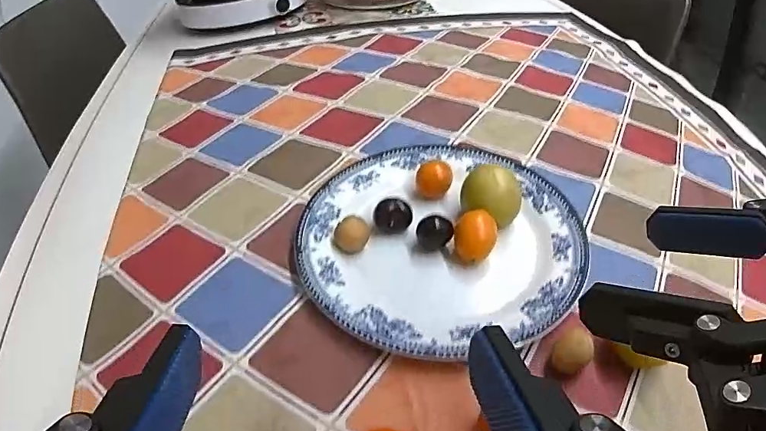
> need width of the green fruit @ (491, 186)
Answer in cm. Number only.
4.7
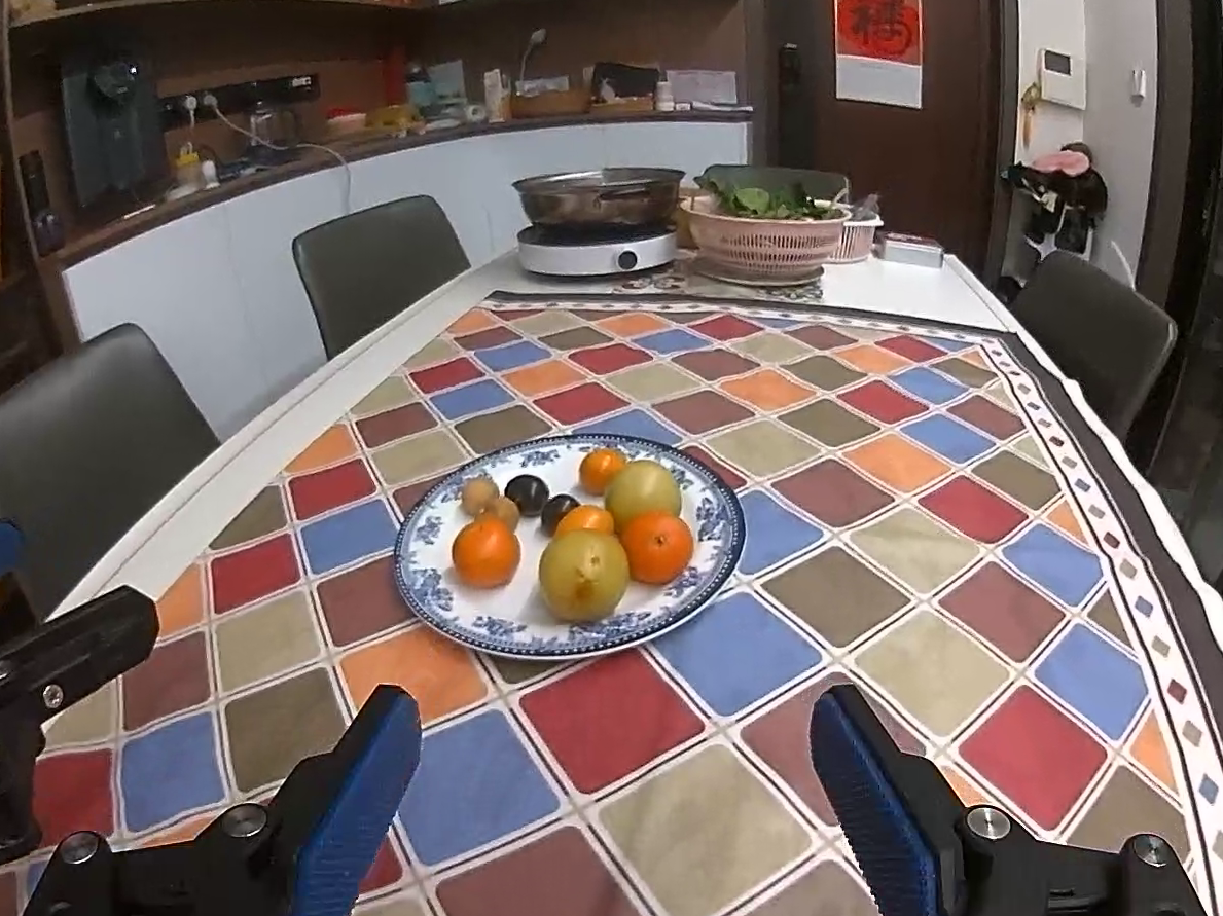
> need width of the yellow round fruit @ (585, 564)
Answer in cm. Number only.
4.6
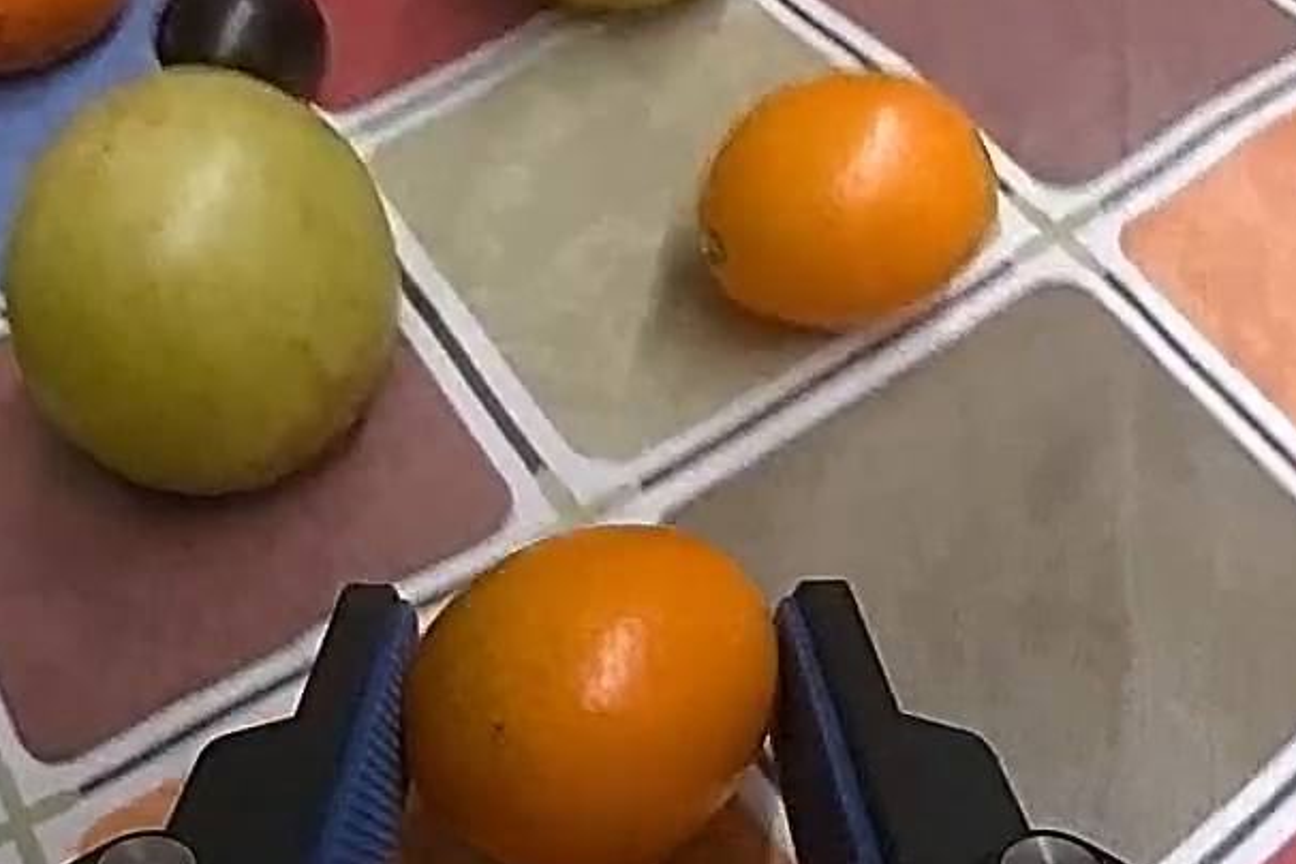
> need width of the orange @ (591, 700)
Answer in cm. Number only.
2.9
